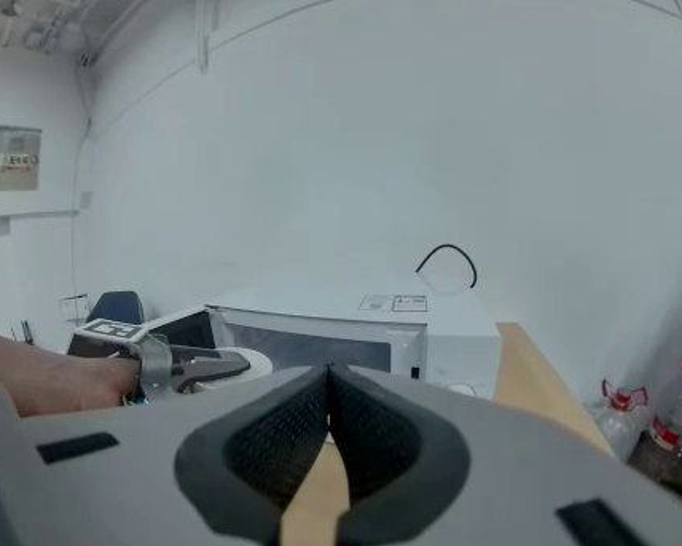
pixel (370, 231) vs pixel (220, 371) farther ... Pixel (370, 231)
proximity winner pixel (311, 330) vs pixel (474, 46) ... Pixel (311, 330)
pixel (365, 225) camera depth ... 797 millimeters
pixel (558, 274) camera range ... 643 millimeters
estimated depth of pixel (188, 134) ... 942 millimeters
